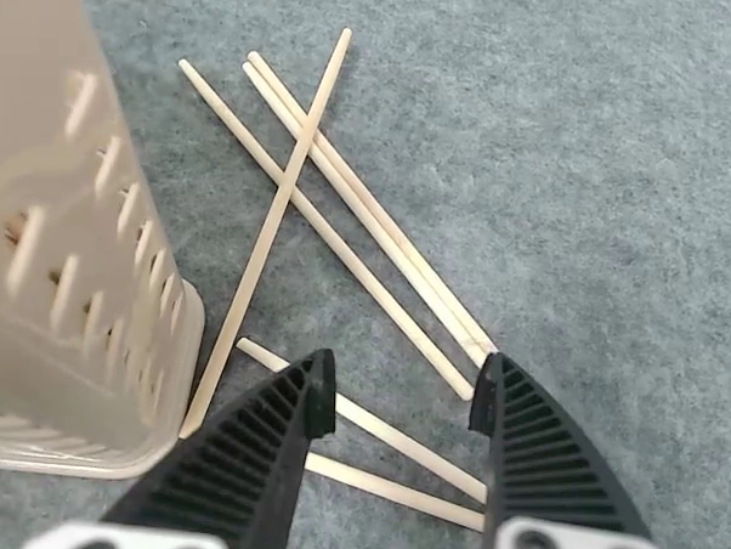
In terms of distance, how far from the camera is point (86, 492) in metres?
0.187

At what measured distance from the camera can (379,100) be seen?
0.273m

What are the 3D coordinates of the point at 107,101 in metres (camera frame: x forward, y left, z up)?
(0.105, 0.049, 0.033)

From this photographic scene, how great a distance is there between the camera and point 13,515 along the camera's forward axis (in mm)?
182

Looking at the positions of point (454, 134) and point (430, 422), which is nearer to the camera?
point (430, 422)

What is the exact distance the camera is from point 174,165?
24.4 centimetres

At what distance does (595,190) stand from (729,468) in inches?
5.13

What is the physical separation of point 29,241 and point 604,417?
0.663 ft

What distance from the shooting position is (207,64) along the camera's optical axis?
270mm

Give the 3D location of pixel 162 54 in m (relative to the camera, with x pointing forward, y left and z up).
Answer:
(0.270, 0.099, 0.107)

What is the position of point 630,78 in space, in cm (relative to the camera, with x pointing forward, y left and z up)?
(29.8, -14.5, 10.8)

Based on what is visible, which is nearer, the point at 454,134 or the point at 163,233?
the point at 163,233

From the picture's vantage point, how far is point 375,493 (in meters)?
0.187

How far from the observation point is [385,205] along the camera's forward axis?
0.808 ft

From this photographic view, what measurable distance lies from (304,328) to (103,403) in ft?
0.297

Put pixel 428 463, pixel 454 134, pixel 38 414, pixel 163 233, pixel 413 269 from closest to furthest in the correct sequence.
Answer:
pixel 38 414 < pixel 163 233 < pixel 428 463 < pixel 413 269 < pixel 454 134

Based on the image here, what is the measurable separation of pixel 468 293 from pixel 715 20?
254 mm

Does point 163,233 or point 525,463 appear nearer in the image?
point 525,463

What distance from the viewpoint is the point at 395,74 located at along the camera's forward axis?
0.926 feet

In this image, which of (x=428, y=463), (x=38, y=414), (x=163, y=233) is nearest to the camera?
(x=38, y=414)

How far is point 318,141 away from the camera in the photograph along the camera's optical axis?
253 mm

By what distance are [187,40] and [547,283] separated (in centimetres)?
21.0

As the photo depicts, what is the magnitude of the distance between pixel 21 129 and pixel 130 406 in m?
0.091
